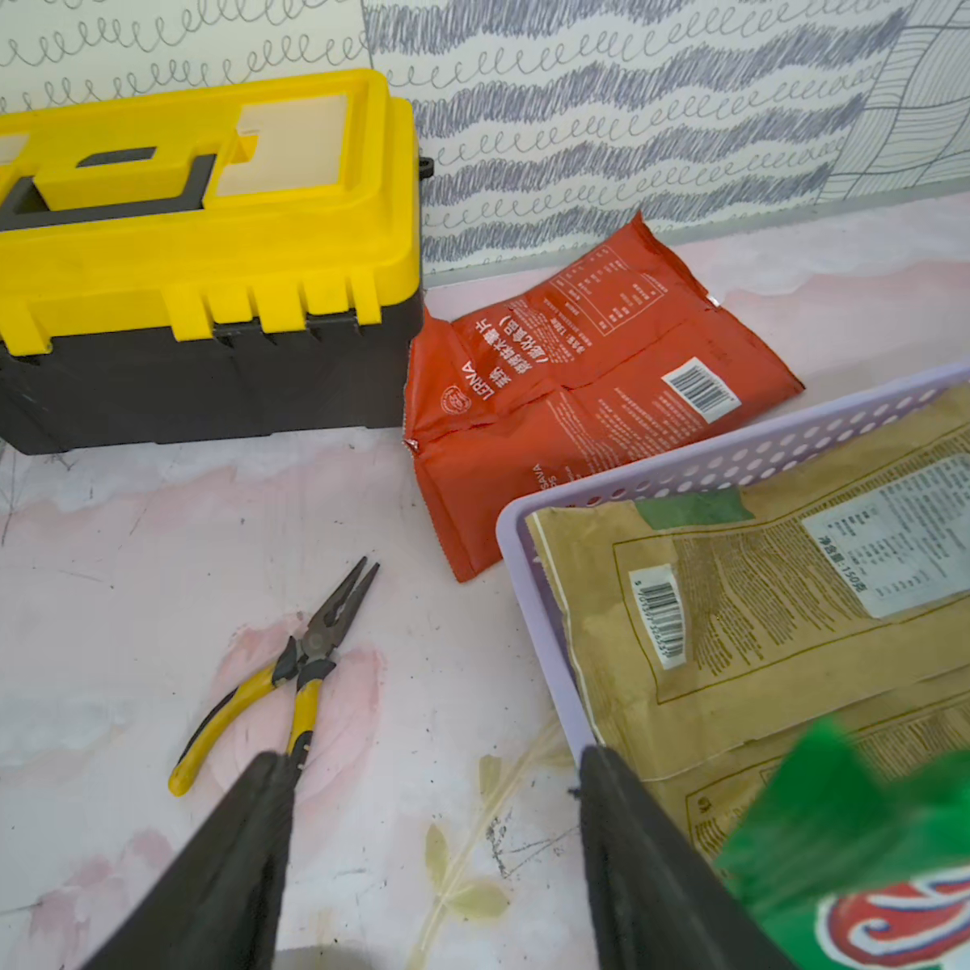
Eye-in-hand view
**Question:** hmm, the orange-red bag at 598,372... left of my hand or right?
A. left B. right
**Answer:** B.

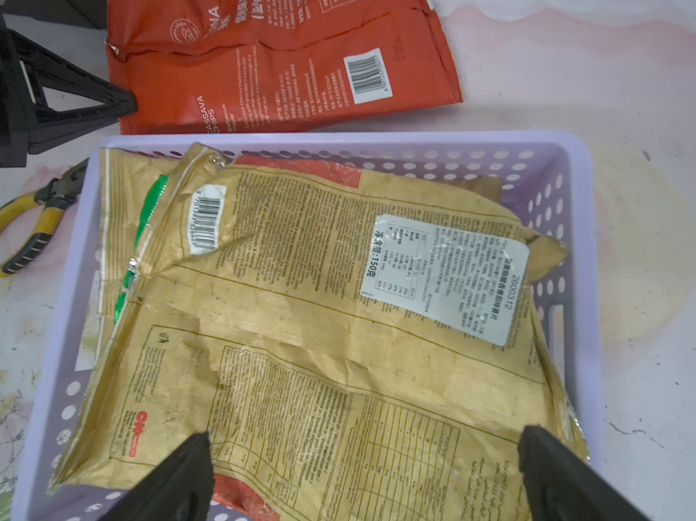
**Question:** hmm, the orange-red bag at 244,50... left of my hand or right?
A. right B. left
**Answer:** B.

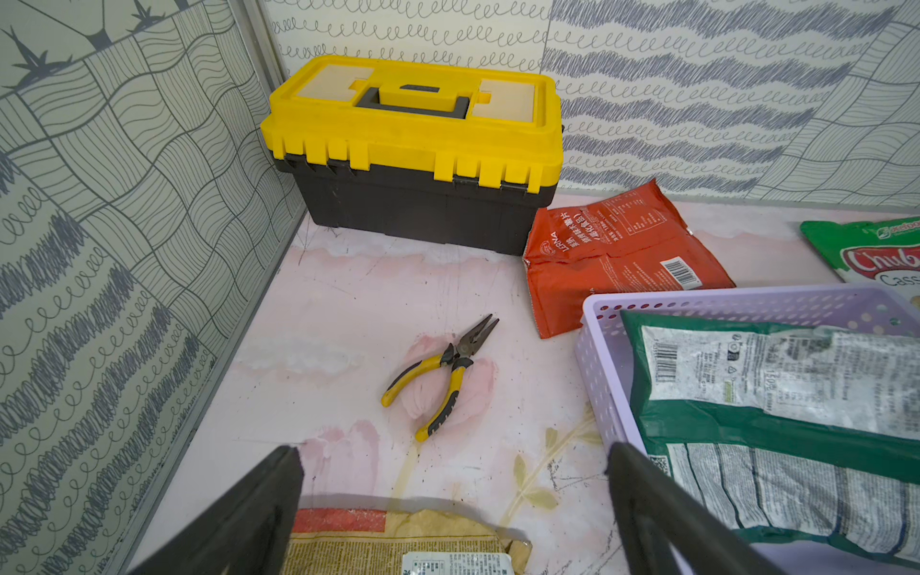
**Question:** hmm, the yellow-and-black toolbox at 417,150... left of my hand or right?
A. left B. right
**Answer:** A.

